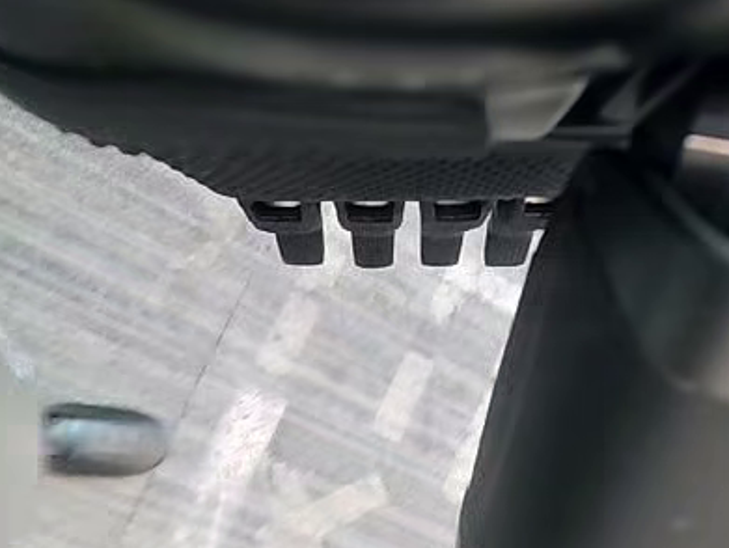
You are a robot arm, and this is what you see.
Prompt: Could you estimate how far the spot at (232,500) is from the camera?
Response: Close to 590 mm.

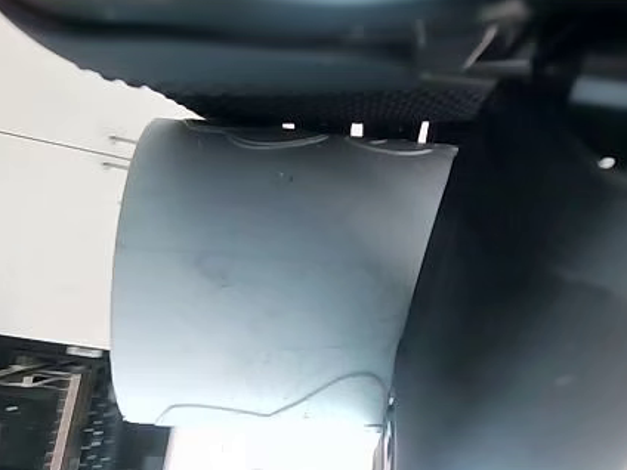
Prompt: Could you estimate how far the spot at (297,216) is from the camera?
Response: Close to 80 mm.

